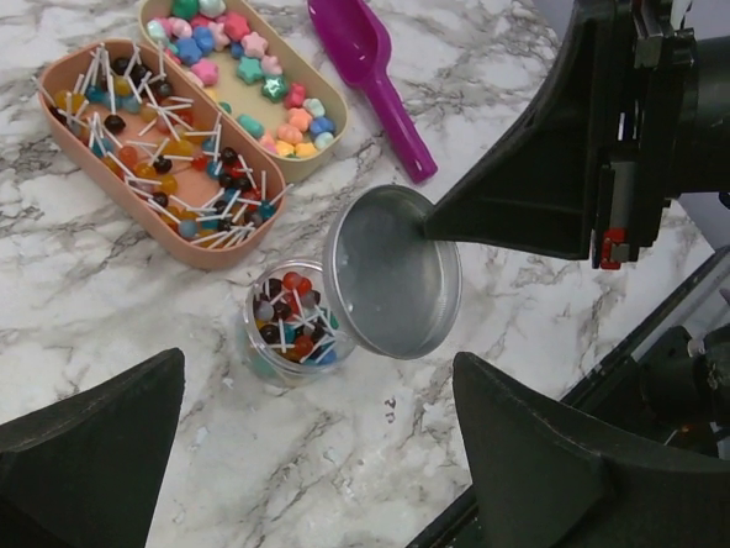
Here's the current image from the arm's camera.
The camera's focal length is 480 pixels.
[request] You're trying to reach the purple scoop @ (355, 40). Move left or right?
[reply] right
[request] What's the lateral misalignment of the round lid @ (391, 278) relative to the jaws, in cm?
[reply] right by 3.3
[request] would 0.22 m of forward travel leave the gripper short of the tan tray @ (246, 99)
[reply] yes
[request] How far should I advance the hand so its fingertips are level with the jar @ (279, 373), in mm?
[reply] 99
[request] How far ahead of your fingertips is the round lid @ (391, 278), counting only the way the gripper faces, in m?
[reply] 0.084
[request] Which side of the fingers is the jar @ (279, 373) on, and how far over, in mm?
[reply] left by 36
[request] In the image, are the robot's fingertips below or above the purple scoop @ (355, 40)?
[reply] below
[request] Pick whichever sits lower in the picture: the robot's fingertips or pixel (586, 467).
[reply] pixel (586, 467)
